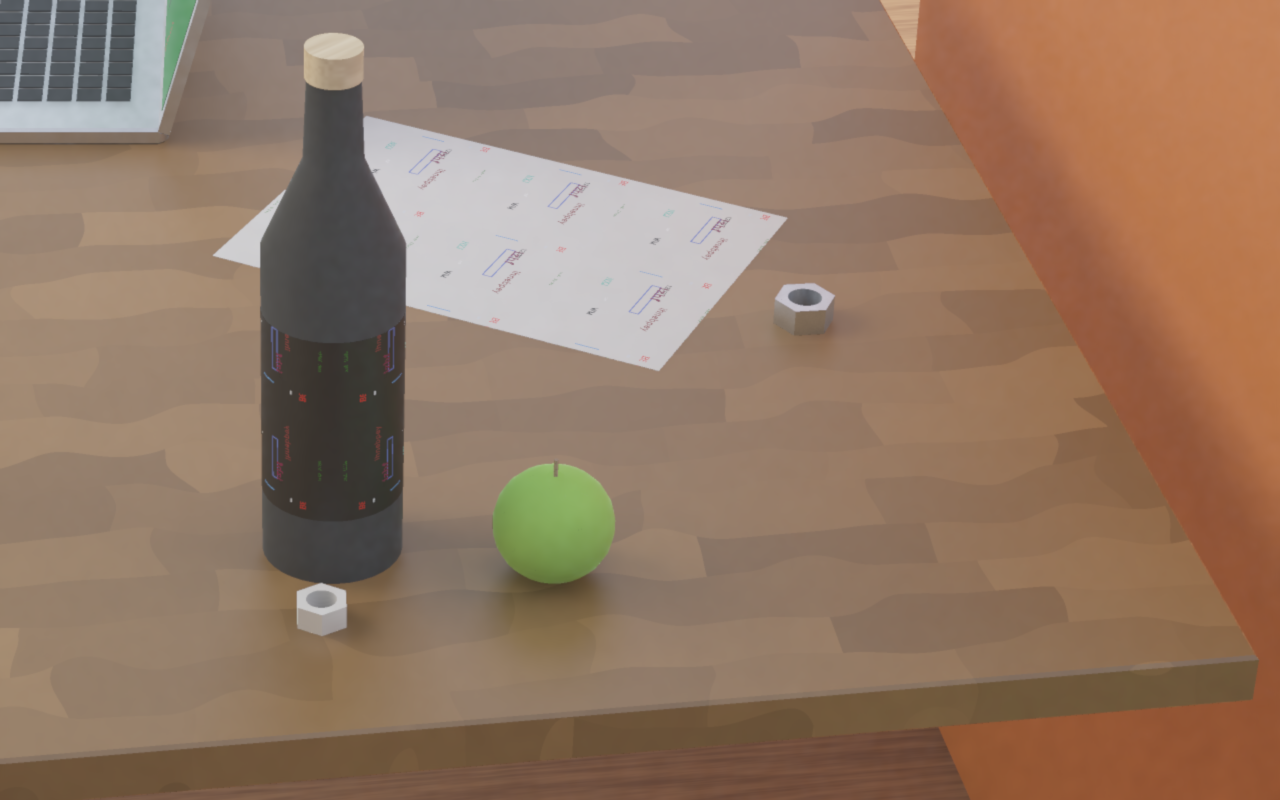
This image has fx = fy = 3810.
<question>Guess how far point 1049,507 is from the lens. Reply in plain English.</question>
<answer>Point 1049,507 sits about 7.0 ft away.</answer>
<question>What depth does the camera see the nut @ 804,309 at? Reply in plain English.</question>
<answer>I'd say 7.5 ft.</answer>
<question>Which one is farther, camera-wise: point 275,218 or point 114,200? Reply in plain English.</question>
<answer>That would be point 114,200.</answer>
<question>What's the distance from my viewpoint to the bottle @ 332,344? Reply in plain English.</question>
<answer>Roughly 6.4 ft from the viewpoint.</answer>
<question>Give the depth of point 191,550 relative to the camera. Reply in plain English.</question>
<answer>It's about 6.8 ft away.</answer>
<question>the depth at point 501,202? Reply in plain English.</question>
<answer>The camera is 7.9 ft from point 501,202.</answer>
